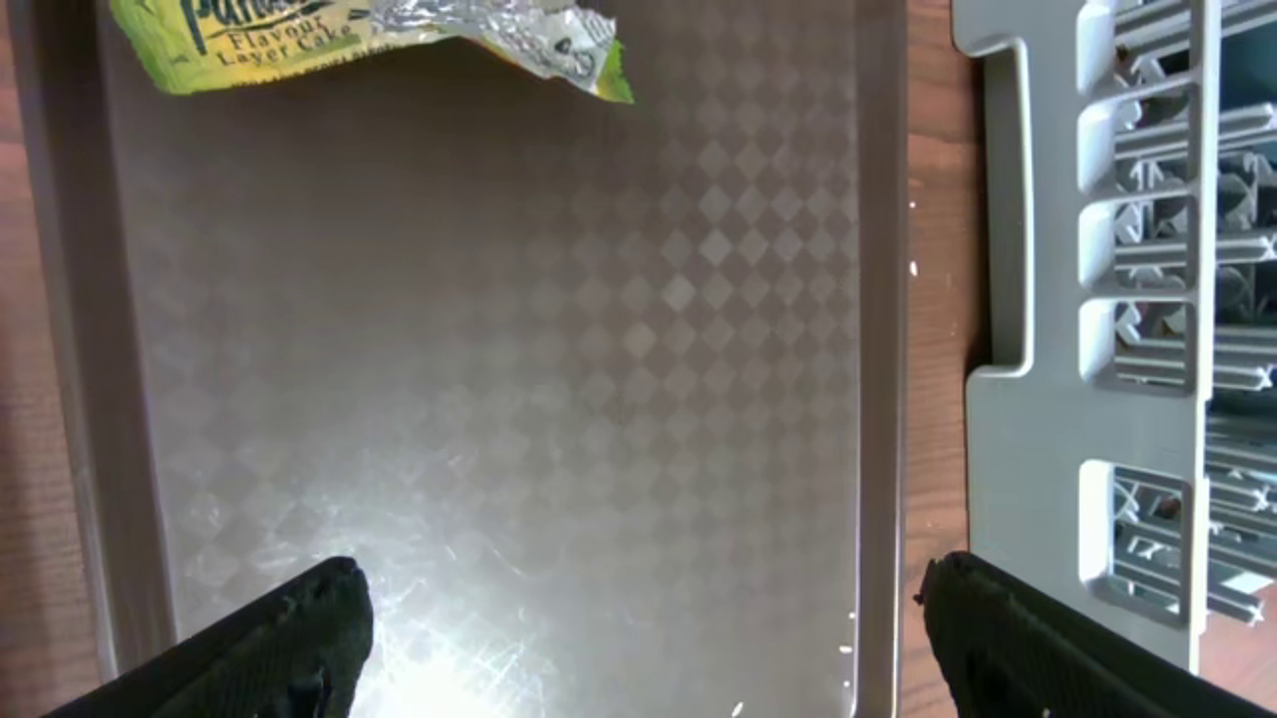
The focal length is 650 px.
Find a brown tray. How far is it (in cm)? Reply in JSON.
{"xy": [481, 312], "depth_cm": 23.1}
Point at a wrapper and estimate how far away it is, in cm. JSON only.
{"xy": [210, 42], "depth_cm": 18.5}
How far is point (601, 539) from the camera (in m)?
0.257
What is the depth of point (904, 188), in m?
0.281
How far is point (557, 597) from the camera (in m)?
0.252
